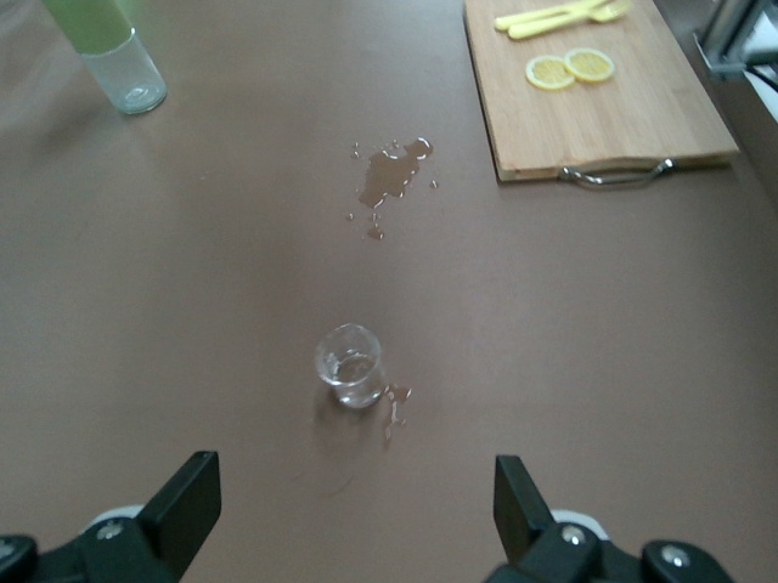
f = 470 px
1. What is the Euclidean distance from the gripper fingertips to the spill at <398, 394>?
22.8 cm
2. gripper axis vs the cup at <347, 358>: inside 2 cm?
No
3. How far must I push the gripper forward so the fingertips line up with the cup at <347, 358>?
24.3 cm
